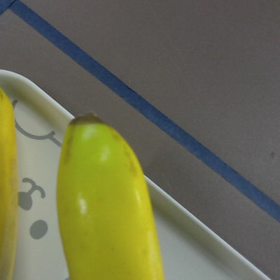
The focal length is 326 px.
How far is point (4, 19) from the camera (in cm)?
20.8
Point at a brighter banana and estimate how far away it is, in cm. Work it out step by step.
Position in the image: (108, 217)
Edges: (58, 224), (152, 206)
Size in the image = sqrt((152 - 58)^2 + (224 - 206)^2) = 96 px
Physical size: about 3.6 cm
Distance from the camera = focal length * physical size / size in the image = 326 * 3.6 / 96 = 12.2 cm
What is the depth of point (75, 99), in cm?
20.4
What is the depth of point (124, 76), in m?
0.215
